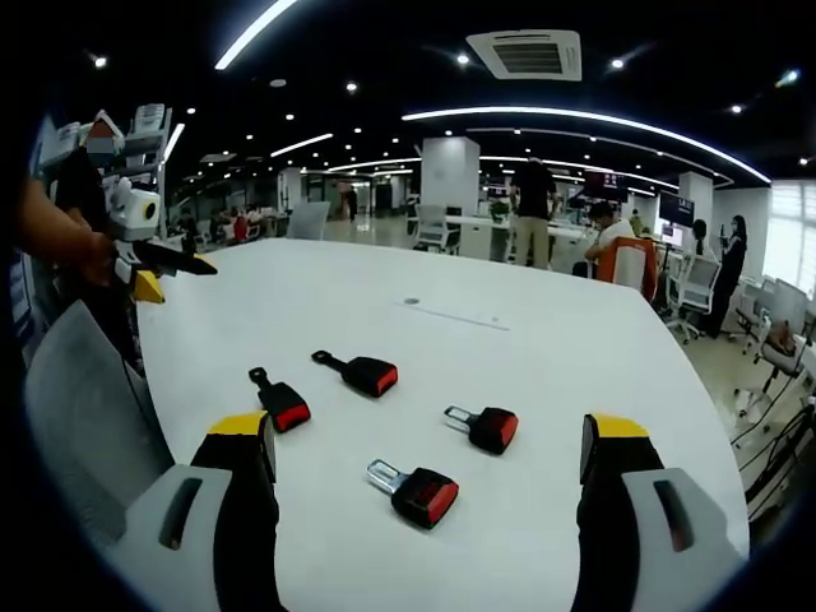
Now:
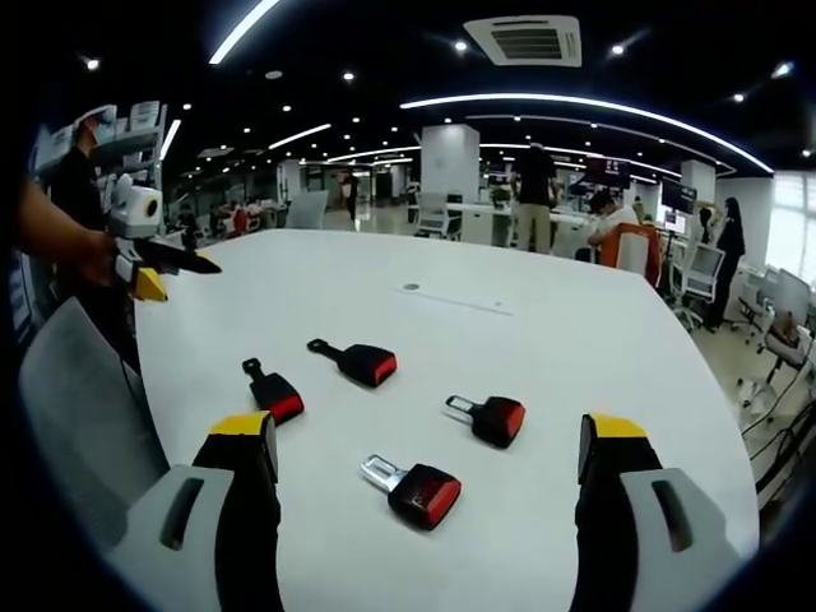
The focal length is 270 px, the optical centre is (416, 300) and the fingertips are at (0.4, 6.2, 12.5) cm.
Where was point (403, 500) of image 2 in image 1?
[405, 501]
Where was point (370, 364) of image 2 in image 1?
[373, 375]
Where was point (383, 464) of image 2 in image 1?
[386, 468]
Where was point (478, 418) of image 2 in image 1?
[475, 427]
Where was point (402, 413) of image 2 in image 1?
[403, 422]
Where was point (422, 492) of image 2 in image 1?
[422, 494]
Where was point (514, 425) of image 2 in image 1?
[508, 434]
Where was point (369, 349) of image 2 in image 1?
[371, 362]
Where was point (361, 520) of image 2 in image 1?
[363, 521]
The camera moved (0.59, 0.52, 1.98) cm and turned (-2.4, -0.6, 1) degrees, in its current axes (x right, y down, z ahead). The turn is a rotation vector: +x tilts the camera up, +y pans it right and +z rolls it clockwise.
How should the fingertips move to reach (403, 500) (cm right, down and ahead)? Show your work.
Same point in image 1: (405, 501)
Lens distortion: too large to triangulate
Depth by eye: about 16.7 cm
Right of the camera: about -1.0 cm
Down from the camera: about 15.5 cm
From the fingertips = (right, down, depth) - fingertips = (-1.0, 15.5, 16.7) - (0.4, 6.2, 12.5) = (-1.4, 9.3, 4.2) cm
Between the fingers? no
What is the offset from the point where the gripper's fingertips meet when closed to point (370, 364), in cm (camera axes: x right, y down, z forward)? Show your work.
Same point in image 1: (373, 375)
Lens distortion: small
Without the rotation = (373, 375) rotated by (2.4, 0.6, -1) degrees = (378, 364)
Parallax in x = 378 - 370 = 8 px, too small to triangulate
Depth by eye: about 33.5 cm
Right of the camera: about -5.9 cm
Down from the camera: about 8.1 cm
From the fingertips = (right, down, depth) - fingertips = (-5.9, 8.1, 33.5) - (0.4, 6.2, 12.5) = (-6.3, 1.9, 21.0) cm
Between the fingers? no
